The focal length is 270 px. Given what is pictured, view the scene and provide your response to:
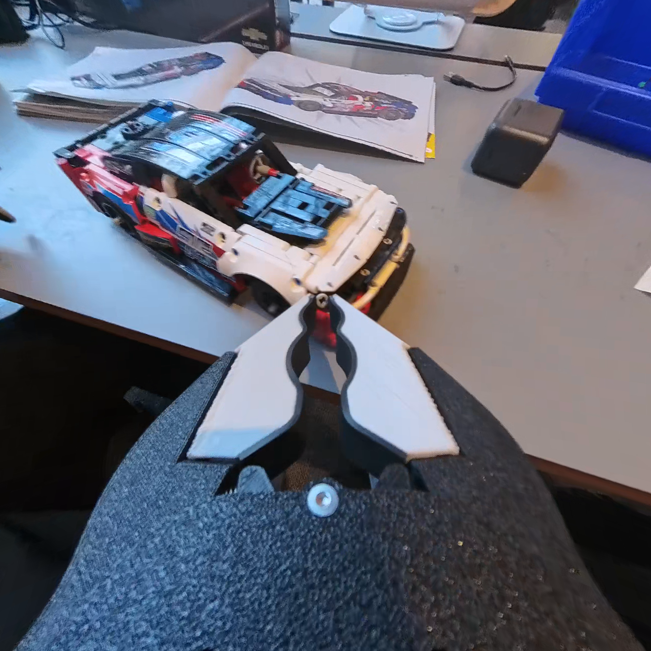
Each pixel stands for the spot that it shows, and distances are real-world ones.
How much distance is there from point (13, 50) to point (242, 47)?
383 mm

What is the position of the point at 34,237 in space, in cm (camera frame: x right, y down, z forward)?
(-26.4, -8.0, 24.8)

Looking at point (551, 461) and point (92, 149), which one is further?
point (92, 149)

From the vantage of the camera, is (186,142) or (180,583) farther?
(186,142)

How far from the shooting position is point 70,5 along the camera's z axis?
0.475 m

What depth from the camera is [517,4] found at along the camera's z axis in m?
1.374

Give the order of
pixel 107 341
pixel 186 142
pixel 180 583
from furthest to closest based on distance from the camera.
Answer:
1. pixel 107 341
2. pixel 186 142
3. pixel 180 583

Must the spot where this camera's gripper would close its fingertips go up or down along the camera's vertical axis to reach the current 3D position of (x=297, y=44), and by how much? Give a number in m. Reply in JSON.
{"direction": "up", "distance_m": 0.464}

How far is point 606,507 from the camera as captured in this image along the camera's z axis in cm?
46.1

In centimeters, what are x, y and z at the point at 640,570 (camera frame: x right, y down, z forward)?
(41.1, 32.0, 35.6)

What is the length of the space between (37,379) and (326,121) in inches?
16.71

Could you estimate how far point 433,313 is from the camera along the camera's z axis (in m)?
0.216

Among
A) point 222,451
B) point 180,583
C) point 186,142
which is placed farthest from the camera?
point 186,142

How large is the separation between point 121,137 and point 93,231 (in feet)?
0.285

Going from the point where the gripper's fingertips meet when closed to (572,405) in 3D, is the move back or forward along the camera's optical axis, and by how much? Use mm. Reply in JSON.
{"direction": "forward", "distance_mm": 30}

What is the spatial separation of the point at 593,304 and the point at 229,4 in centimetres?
61.3

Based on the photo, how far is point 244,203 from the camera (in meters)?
0.192

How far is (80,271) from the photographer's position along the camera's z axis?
0.758ft

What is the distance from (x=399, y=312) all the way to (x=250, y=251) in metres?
0.120

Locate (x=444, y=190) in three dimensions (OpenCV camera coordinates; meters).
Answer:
(0.125, -0.143, 0.288)

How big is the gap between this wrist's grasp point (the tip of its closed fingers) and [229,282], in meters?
0.094

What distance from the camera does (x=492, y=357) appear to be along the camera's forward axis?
7.81 inches

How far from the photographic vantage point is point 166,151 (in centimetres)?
19.0

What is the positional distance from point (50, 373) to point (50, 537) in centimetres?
15.7

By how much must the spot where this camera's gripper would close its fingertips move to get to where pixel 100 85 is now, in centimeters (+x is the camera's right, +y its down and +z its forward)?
(-29.3, -30.0, 20.4)

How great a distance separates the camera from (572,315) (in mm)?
216

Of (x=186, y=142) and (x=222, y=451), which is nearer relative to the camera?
(x=222, y=451)
